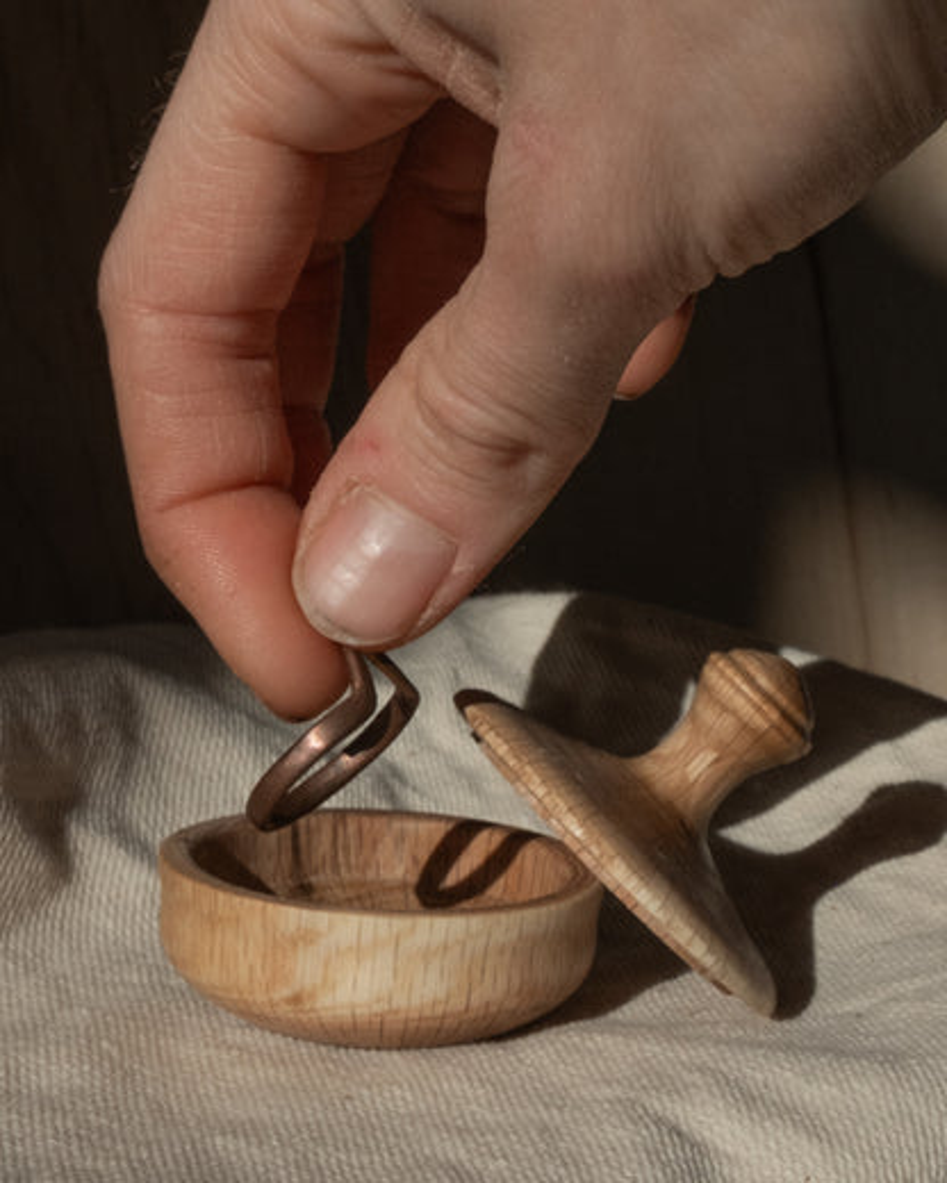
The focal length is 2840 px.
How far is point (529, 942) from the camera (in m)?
0.328
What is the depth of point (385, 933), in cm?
32.3
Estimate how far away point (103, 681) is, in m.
0.420
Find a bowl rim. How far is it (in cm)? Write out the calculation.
Pixel: (194, 872)
Edge pixels: (158, 858), (599, 886)
Apparent size = √((599 - 158)² + (886 - 858)²) = 442 px
Actual size ≈ 5.4 cm
Distance = focal length · actual size / apparent size = 2840 · 5.4 / 442 = 34.7 cm
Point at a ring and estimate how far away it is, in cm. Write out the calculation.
Pixel: (328, 735)
Edge pixels: (258, 829), (401, 674)
Apparent size = √((401 - 258)² + (829 - 674)²) = 211 px
Actual size ≈ 2.7 cm
Distance = focal length · actual size / apparent size = 2840 · 2.7 / 211 = 36.3 cm
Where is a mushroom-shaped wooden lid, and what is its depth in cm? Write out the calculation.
Pixel: (663, 801)
Edge pixels: (472, 692), (772, 1011)
Apparent size = √((772 - 472)² + (1011 - 692)²) = 438 px
Actual size ≈ 5.3 cm
Distance = focal length · actual size / apparent size = 2840 · 5.3 / 438 = 34.4 cm
